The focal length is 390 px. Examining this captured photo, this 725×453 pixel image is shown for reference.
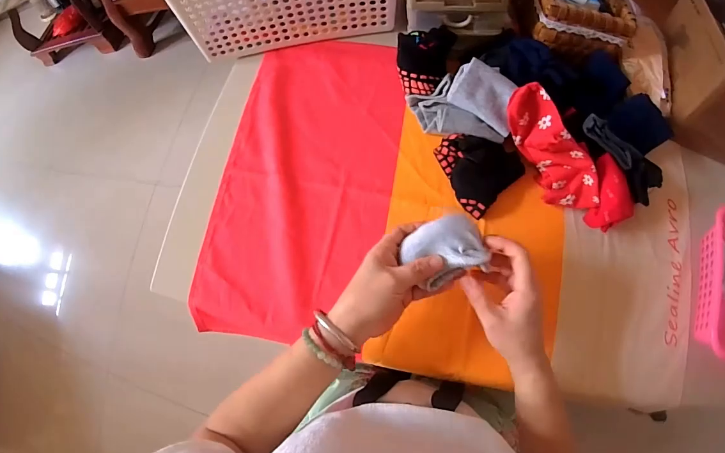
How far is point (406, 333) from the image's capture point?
43.0cm

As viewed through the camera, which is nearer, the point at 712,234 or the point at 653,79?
the point at 712,234

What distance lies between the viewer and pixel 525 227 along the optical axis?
1.512 feet

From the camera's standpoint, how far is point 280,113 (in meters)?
0.52

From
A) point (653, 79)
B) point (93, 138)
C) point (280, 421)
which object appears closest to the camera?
point (280, 421)

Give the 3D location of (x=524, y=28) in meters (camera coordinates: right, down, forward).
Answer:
(0.254, -0.313, 0.521)

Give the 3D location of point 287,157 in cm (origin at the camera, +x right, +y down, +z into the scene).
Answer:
(-9.8, -9.1, 50.2)

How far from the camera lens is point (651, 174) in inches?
15.68

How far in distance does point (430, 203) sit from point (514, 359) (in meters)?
0.22

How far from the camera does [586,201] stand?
0.44 meters

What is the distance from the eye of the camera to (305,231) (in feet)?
1.55

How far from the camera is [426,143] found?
502mm

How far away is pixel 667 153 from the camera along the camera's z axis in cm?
48.3

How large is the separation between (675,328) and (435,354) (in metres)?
0.36

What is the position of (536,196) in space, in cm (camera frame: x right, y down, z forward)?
(22.4, -4.2, 47.2)

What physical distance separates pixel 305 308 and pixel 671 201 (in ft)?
1.83

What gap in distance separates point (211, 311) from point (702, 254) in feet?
2.28

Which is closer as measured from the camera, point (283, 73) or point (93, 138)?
point (283, 73)

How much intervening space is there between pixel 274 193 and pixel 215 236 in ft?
0.31

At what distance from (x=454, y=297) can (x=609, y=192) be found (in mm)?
238

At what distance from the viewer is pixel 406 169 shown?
1.626ft

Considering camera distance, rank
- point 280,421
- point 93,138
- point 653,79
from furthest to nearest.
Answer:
point 93,138, point 653,79, point 280,421
